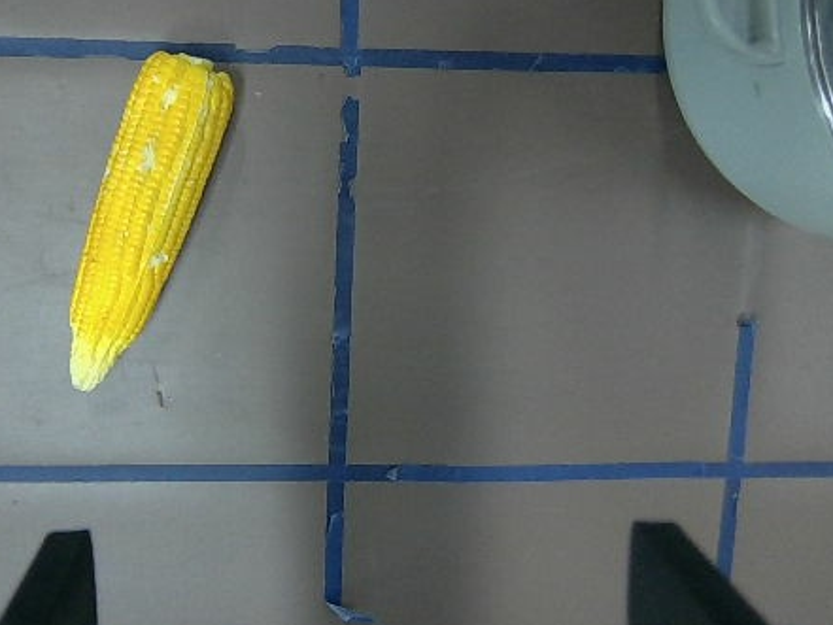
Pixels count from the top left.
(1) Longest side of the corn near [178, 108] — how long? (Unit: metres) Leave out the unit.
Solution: 0.184
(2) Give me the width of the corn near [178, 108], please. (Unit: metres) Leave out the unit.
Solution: 0.047
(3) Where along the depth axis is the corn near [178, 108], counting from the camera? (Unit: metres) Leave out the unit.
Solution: 0.438
